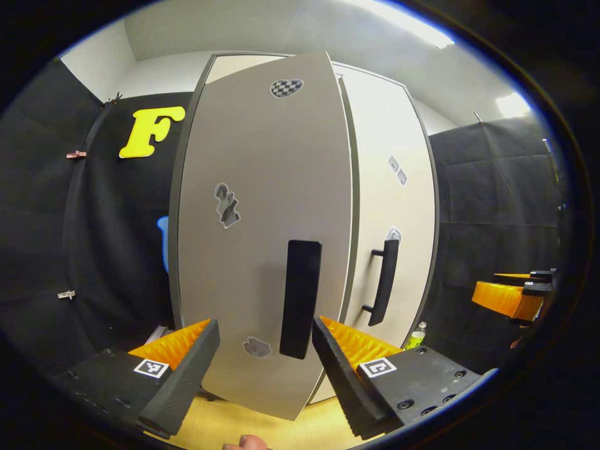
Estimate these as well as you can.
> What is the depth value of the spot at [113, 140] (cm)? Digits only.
53.9
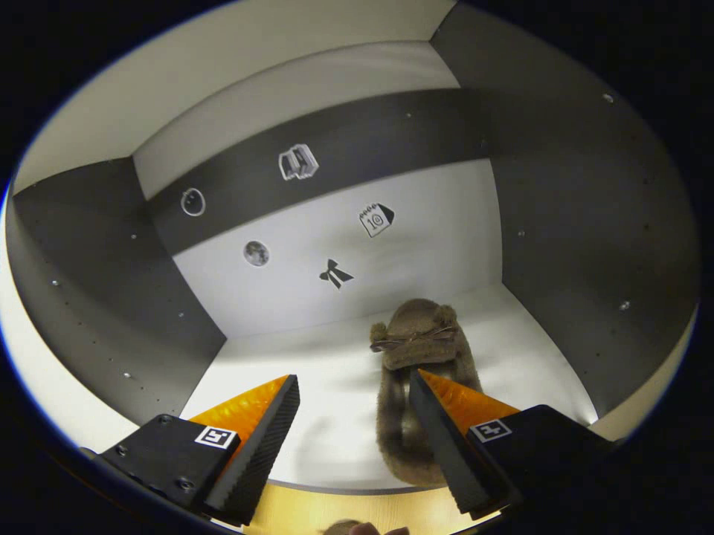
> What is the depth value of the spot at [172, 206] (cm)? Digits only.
27.5
